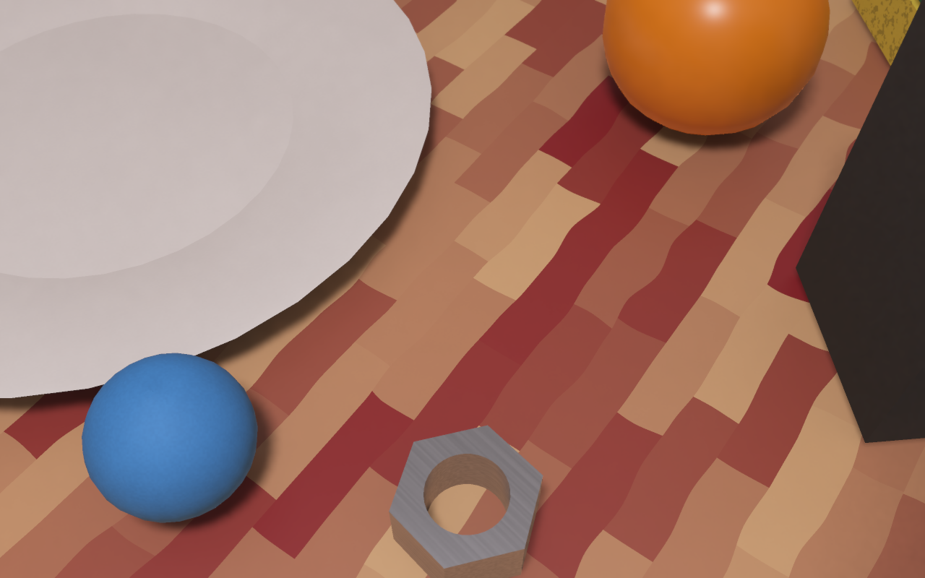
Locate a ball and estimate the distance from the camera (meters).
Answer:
(169, 437), 0.196 meters

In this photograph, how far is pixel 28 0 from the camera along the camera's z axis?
13.27 inches

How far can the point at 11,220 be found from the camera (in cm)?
27.8

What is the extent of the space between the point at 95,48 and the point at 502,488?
226mm

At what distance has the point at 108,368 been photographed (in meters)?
0.232

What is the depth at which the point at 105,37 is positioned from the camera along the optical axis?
13.06 inches

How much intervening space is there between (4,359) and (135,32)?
14.9 centimetres

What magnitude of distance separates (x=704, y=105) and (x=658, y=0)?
34mm

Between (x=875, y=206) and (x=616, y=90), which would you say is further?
(x=616, y=90)

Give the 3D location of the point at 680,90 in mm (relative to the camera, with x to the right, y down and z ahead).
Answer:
(65, -60, 270)

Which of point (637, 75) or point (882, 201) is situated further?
point (637, 75)

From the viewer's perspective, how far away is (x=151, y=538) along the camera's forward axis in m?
0.221

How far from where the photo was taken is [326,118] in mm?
299

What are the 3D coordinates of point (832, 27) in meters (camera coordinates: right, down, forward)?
(0.140, -0.099, 0.340)

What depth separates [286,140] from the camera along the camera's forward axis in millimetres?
299

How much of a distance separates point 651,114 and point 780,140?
0.162ft

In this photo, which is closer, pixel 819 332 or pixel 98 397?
pixel 98 397

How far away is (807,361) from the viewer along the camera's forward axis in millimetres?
251
